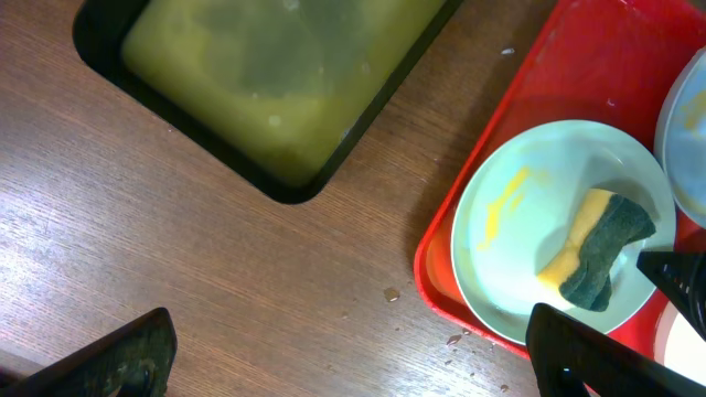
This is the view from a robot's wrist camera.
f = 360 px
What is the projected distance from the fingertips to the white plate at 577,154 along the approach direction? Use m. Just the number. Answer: 0.211
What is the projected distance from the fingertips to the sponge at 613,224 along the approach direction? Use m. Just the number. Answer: 0.171
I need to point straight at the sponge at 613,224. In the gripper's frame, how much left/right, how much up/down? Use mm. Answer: 204 right; 68 down
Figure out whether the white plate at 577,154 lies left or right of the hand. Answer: right
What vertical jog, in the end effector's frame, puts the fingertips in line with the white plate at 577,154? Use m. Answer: 0.024 down
